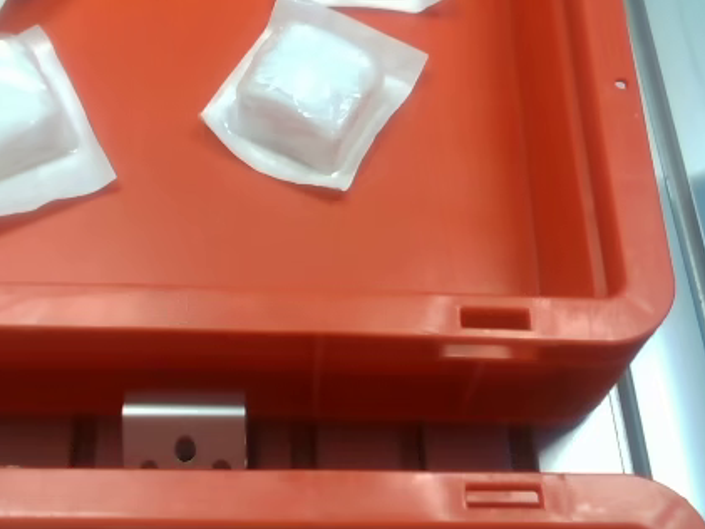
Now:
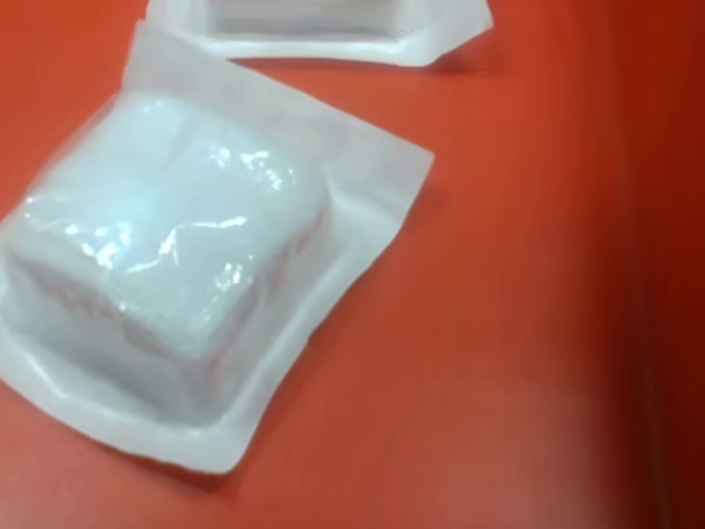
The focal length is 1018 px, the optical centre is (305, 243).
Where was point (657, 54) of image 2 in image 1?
[531, 9]
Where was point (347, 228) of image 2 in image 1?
[387, 89]
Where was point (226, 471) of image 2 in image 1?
[345, 190]
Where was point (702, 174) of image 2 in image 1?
[547, 60]
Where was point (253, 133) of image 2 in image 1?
[350, 42]
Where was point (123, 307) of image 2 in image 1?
[305, 114]
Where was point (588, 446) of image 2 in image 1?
[499, 181]
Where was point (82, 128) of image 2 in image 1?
[248, 40]
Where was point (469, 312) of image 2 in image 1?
[446, 127]
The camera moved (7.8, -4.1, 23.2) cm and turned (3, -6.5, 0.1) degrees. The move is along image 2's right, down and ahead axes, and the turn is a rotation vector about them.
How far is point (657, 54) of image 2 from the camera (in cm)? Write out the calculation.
Same point in image 1: (531, 9)
Lens distortion: small
Without the rotation = (531, 9) rotated by (-3, 6.5, -0.1) degrees = (652, 57)
Parallax in x = 652 - 657 = -5 px, too small to triangulate
Depth by eye ≈ 19.8 cm
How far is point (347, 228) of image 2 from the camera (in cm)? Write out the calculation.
Same point in image 1: (387, 89)
Lens distortion: small
Without the rotation = (387, 89) rotated by (-3, 6.5, -0.1) degrees = (504, 141)
Parallax in x = 504 - 347 = 157 px
Pixels from centre = 504 - 305 = 199 px
Depth = (focal length × move right - pixels from centre × move ahead) / parallax = (1018 × 7.8 - 199 × 23.2) / 157 = (7940.4 - 4616.8) / 157 = 3323.6 / 157 = 21.2 cm
